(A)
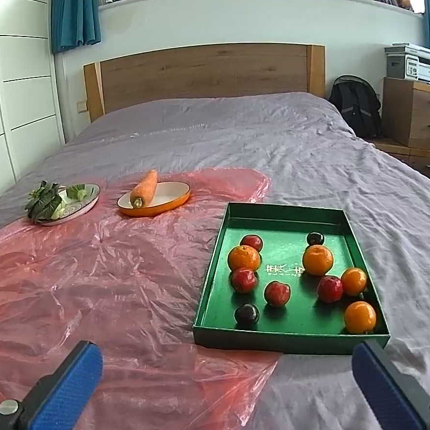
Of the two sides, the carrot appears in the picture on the left.
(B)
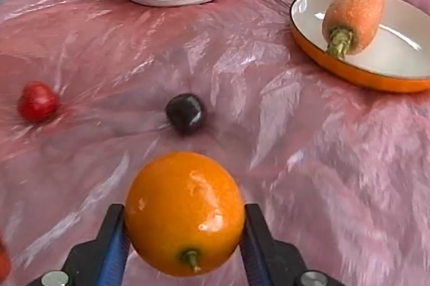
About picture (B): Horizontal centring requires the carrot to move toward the left.
